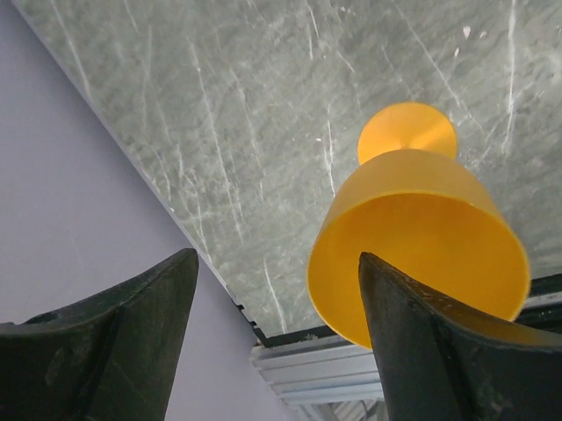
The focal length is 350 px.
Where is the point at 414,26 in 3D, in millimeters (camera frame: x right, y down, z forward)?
(92, -127, 231)

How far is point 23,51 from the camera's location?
13.27 inches

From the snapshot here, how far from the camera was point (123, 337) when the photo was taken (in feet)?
0.288

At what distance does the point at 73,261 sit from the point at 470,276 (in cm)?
31.7

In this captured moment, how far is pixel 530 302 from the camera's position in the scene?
0.295 meters

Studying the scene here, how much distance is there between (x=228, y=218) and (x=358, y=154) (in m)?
0.150

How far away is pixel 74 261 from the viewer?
312 millimetres

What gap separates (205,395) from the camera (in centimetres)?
38.7

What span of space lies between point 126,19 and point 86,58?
0.061 m

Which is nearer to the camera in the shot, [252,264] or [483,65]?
[483,65]

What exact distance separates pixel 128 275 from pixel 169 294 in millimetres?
258

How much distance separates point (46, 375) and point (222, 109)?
0.889 ft

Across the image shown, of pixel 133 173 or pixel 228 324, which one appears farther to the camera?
pixel 228 324

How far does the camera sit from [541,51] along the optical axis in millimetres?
217

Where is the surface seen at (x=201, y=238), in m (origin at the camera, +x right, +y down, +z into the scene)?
(-0.088, 0.028, 0.384)

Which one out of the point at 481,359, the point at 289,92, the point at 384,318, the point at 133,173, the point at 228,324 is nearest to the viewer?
the point at 481,359

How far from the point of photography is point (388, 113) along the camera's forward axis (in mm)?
262

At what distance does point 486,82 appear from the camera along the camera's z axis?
234mm

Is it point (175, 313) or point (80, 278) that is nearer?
point (175, 313)

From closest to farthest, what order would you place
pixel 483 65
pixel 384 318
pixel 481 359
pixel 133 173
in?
pixel 481 359 < pixel 384 318 < pixel 483 65 < pixel 133 173

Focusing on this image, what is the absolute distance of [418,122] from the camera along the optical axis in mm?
257

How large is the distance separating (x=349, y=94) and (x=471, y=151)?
0.334 ft

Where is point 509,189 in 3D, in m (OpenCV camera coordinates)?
(0.177, -0.018, 0.262)
